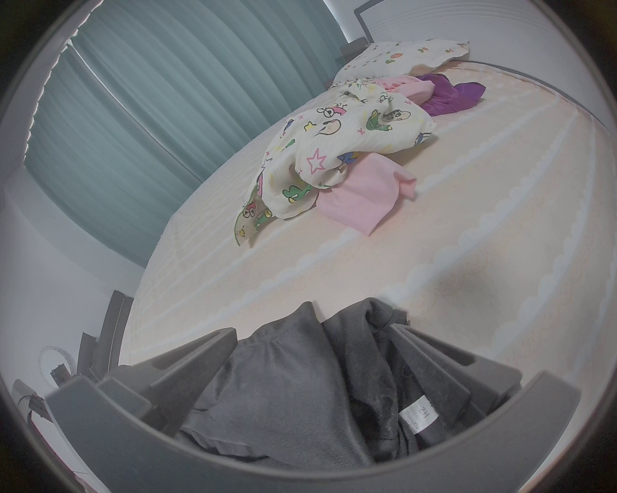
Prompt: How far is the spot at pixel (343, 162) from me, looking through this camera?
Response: About 6.4 inches.

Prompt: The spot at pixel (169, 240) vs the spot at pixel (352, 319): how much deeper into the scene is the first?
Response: About 21.9 inches.

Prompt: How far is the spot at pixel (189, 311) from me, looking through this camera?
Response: About 10.0 inches.

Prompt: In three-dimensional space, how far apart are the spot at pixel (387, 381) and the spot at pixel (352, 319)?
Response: About 2.0 inches.

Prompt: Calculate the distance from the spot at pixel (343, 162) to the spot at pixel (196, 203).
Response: About 32.7 inches.

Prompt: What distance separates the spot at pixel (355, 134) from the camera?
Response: About 5.6 inches.

